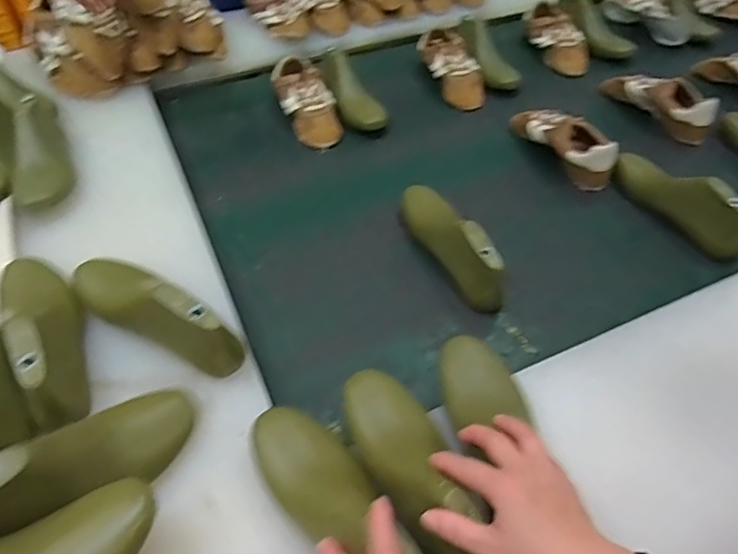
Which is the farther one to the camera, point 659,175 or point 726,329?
point 659,175

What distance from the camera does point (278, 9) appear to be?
1137mm

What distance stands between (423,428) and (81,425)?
0.950 ft

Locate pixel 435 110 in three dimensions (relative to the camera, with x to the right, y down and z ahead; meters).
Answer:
(0.125, -0.313, 0.978)

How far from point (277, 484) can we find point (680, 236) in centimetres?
66.5

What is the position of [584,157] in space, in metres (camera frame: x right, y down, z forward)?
(0.331, -0.183, 0.801)

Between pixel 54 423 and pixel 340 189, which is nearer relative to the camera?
pixel 54 423

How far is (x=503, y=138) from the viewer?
0.929 meters

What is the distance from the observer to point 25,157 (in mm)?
753

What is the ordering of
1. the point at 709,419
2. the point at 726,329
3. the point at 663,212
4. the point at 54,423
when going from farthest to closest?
1. the point at 663,212
2. the point at 726,329
3. the point at 709,419
4. the point at 54,423

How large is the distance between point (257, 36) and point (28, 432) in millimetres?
892

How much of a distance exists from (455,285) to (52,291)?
491mm

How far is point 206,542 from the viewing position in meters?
0.455

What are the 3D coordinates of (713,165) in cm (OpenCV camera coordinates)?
(61.2, -19.9, 92.8)

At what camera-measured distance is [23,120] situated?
75.7cm

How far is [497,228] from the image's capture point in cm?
77.4

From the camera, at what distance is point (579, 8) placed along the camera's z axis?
3.778ft

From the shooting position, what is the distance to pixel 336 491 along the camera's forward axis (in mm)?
432

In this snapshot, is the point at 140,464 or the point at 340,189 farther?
the point at 340,189

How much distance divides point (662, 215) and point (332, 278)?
20.26 inches

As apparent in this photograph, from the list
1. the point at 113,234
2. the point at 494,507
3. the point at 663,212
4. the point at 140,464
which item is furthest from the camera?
the point at 663,212

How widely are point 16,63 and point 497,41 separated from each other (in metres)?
0.980

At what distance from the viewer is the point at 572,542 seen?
0.338 metres
